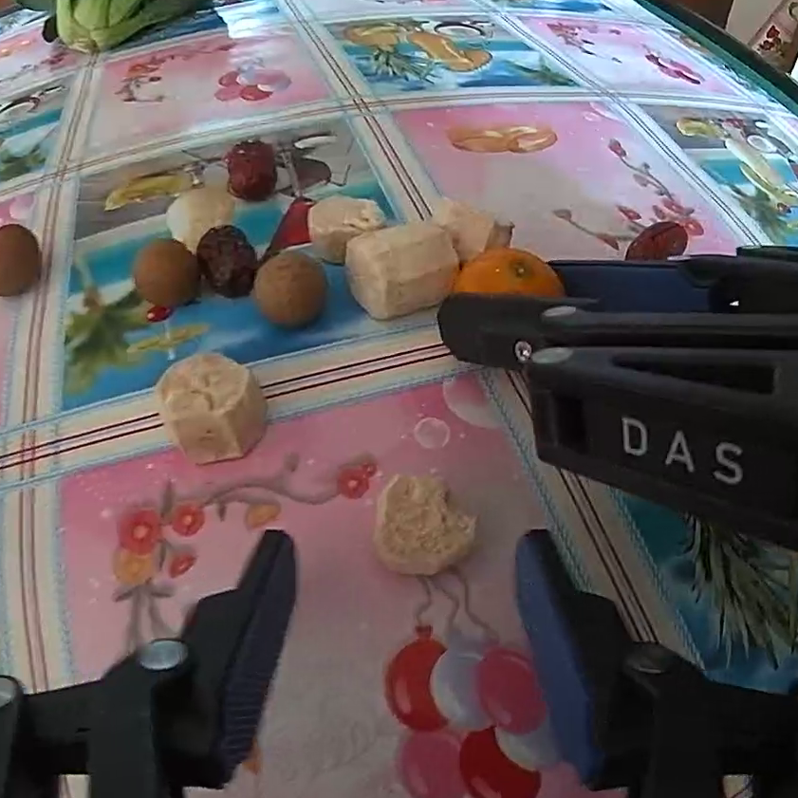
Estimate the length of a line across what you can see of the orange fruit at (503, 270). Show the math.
True size ≈ 2.7 cm
Edge pixels: (461, 269), (557, 273)
Apparent size = √((557 − 461)² + (273 − 269)²) = 96 px
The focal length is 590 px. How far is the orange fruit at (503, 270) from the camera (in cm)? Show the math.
Depth = focal length × true size / apparent size = 590 × 2.7 / 96 = 16.6 cm
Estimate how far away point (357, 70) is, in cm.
27.4
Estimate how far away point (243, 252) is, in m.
0.170
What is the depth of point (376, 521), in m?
0.135
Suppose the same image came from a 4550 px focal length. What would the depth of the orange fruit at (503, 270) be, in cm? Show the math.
Depth = focal length × true size / apparent size = 4550 × 2.7 / 96 = 128.0 cm
